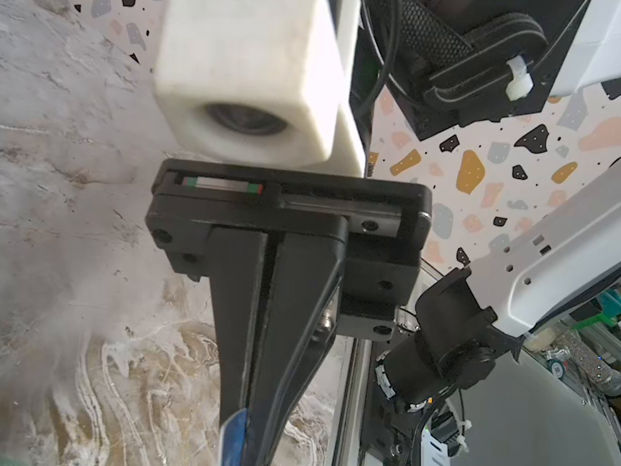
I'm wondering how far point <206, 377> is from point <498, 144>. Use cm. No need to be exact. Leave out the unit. 55
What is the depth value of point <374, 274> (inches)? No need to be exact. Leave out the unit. 7
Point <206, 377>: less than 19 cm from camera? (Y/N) N.
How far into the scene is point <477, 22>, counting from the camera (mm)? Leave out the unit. 203
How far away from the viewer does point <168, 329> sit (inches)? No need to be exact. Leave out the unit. 14
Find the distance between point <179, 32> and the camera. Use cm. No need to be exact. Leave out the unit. 8
